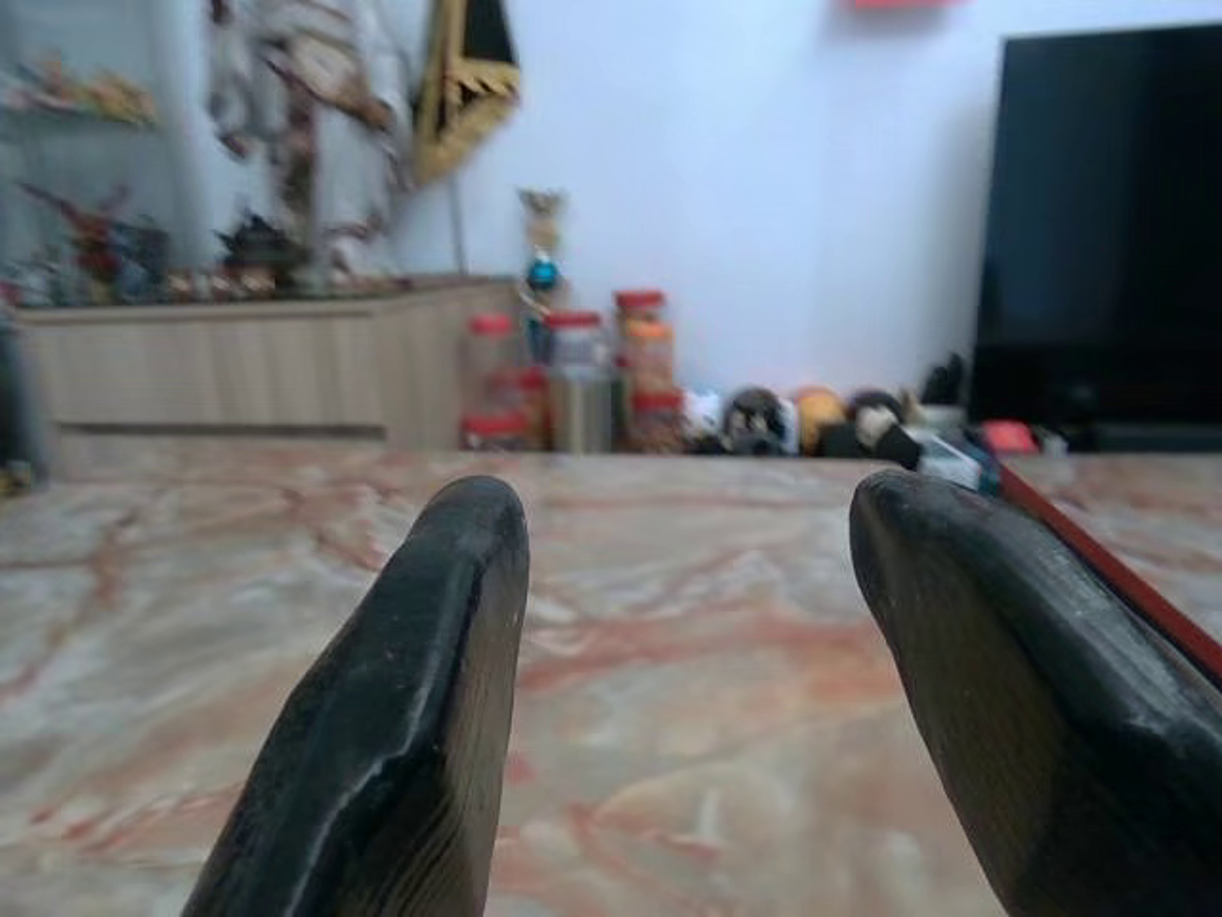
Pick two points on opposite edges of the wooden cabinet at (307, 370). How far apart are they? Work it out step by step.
Actual size ≈ 57.5 cm
Edges: (39, 387), (458, 361)
Size in the image = sqrt((458 - 39)^2 + (387 - 361)^2) = 420 px
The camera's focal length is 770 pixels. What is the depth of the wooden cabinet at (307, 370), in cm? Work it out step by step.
Distance = focal length * actual size / size in the image = 770 * 57.5 / 420 = 105.4 cm
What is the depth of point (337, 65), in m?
1.176
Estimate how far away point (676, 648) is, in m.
0.422
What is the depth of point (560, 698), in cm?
37.8
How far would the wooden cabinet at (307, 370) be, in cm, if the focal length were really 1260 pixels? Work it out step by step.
Distance = focal length * actual size / size in the image = 1260 * 57.5 / 420 = 172.5 cm
